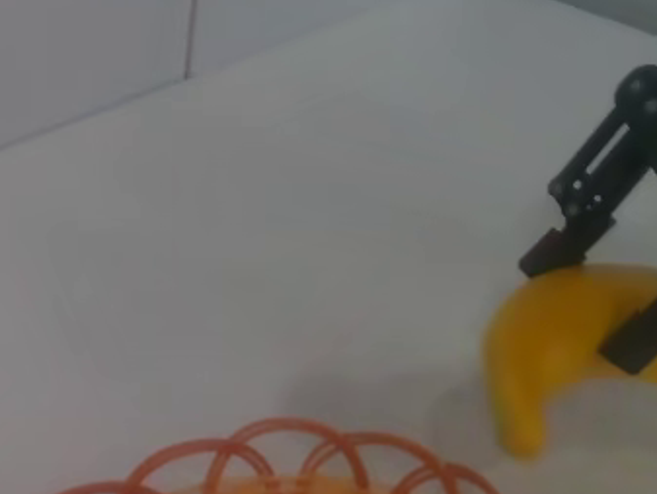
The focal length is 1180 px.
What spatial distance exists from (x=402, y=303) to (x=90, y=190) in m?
0.162

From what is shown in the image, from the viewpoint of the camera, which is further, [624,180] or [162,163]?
[162,163]

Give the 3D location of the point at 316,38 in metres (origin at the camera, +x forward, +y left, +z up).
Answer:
(0.781, 0.008, 0.138)

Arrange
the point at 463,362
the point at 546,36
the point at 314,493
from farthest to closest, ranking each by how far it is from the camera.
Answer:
the point at 546,36 → the point at 463,362 → the point at 314,493

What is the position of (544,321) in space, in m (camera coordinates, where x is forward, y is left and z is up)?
(0.413, -0.074, -0.025)

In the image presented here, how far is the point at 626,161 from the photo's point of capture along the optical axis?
1.361 feet

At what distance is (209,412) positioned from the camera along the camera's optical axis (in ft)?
1.456

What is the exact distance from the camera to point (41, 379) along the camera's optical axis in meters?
0.445

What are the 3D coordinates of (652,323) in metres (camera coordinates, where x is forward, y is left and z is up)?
(0.391, -0.103, -0.024)

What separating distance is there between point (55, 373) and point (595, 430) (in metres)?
0.209

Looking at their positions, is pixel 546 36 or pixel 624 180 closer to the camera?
pixel 624 180

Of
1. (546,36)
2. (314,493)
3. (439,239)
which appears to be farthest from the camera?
(546,36)

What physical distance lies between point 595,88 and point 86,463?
0.479 m

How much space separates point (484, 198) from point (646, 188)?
0.327ft

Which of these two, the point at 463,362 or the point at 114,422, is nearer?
the point at 114,422

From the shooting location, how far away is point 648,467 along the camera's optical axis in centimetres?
45.7

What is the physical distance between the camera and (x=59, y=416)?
42.8cm

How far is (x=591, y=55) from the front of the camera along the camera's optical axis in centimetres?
82.7

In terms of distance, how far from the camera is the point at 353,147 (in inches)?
25.65

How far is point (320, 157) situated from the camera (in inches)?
25.05

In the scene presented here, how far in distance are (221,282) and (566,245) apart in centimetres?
15.7

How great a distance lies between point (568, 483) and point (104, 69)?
0.327 m

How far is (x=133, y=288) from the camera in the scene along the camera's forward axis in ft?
1.655
